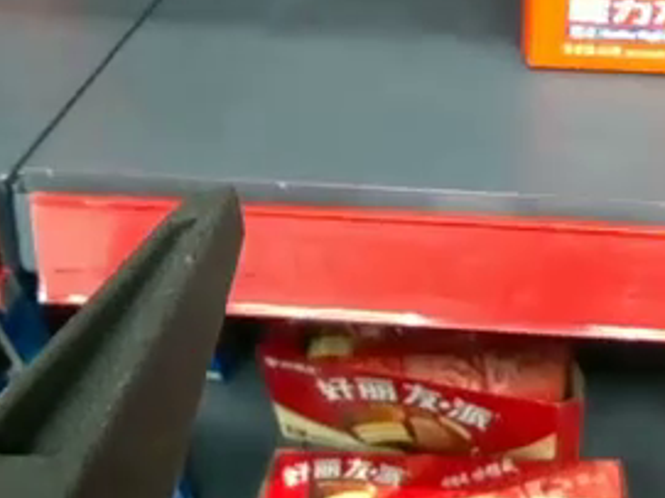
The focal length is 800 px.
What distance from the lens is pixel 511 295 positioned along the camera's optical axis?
268 mm

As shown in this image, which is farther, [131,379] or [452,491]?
[452,491]

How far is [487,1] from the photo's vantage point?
0.365 m

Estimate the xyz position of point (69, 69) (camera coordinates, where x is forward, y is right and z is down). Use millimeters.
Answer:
(360, -105, -74)

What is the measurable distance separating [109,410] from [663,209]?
21.2 cm

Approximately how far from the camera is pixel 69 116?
1.087 feet

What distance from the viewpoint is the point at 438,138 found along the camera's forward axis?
0.291 m

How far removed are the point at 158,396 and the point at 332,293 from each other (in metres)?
0.189

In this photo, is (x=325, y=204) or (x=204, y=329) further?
(x=325, y=204)

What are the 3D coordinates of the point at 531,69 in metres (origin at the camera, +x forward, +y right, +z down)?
(0.319, 0.081, -0.073)

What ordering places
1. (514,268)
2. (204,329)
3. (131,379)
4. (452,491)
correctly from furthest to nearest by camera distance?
(452,491), (514,268), (204,329), (131,379)

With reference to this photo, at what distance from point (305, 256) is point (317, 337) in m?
0.339

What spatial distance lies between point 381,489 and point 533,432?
0.125 metres

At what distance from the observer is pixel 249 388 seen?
2.355 feet

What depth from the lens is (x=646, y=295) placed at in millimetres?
255

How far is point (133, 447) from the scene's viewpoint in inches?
3.56

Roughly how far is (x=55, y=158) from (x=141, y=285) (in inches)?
8.83

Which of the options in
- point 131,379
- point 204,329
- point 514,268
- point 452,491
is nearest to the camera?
point 131,379

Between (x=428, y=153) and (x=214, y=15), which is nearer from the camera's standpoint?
(x=428, y=153)

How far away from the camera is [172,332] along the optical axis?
0.100 m

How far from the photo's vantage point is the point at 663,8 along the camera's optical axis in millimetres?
288

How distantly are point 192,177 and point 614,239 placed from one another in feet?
0.477

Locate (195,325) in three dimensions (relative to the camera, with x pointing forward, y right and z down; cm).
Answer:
(10.7, -1.7, 1.0)
